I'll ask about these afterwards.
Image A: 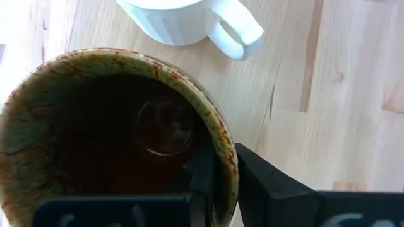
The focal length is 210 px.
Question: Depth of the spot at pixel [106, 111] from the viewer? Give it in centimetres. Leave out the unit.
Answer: 13.9

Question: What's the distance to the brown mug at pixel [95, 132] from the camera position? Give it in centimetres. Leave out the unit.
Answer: 13.1

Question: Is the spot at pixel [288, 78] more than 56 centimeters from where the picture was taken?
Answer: No

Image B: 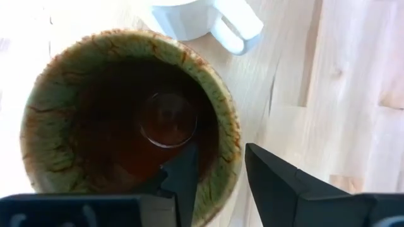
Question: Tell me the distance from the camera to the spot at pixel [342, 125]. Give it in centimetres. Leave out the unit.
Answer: 25.3

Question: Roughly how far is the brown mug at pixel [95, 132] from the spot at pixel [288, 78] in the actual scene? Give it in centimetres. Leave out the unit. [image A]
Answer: 21.2

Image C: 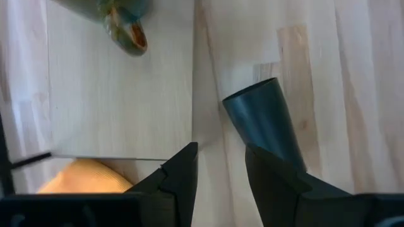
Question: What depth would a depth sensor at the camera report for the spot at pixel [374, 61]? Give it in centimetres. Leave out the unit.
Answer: 29.8

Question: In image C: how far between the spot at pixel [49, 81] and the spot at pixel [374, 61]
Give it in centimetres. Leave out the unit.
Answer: 46.4

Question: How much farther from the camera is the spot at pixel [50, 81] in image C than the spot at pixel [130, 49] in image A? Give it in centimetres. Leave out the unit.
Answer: 3.8

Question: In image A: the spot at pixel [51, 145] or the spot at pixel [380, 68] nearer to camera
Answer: spot at pixel [51, 145]

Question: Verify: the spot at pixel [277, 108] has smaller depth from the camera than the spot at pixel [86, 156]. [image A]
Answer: No

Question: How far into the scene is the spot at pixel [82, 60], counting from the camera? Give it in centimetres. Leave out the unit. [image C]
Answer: 27.5

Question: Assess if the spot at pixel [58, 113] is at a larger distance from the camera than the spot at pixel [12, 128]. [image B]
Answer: No

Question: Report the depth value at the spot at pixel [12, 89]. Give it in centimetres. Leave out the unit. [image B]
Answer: 25.1

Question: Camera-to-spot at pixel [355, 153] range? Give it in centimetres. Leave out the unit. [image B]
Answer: 25.6

